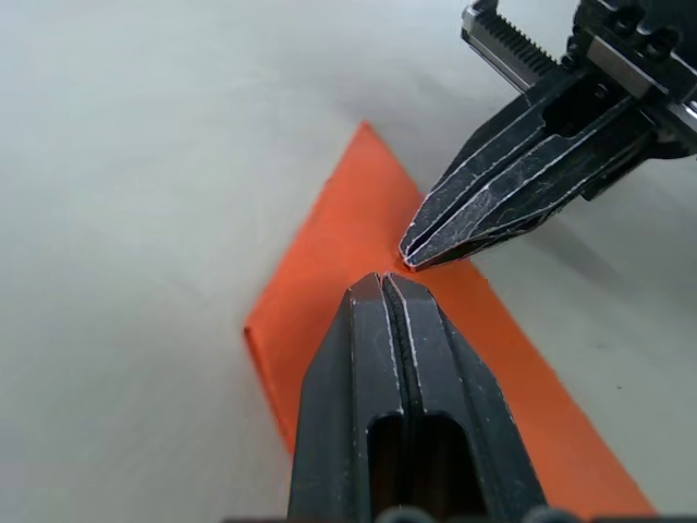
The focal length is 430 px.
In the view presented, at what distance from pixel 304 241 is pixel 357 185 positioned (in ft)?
0.092

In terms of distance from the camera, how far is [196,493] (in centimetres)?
8.0

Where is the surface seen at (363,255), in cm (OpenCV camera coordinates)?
(0.4, -0.1, 11.4)

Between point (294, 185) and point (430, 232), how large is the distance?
0.044 meters

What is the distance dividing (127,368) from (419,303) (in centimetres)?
6.4

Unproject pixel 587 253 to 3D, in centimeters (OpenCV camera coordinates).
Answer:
(7.8, -0.2, 14.0)

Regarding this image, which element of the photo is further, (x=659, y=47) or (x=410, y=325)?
(x=659, y=47)

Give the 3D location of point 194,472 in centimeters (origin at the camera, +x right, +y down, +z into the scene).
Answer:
(-3.0, 4.0, 8.1)

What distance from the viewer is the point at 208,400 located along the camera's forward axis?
9.0 centimetres

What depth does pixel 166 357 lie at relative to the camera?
9.4 centimetres

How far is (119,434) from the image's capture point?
8.4 cm

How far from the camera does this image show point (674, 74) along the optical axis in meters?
0.102

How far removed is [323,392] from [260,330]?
3.8 centimetres

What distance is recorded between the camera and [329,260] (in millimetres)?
109

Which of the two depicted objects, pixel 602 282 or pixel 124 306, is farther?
pixel 602 282

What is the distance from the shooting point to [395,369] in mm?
64

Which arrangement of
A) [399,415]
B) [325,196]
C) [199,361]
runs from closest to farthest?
[399,415], [199,361], [325,196]

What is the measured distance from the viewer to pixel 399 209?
127 mm

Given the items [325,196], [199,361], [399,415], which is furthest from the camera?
[325,196]

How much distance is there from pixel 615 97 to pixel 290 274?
0.321ft

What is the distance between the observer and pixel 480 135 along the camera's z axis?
113 mm
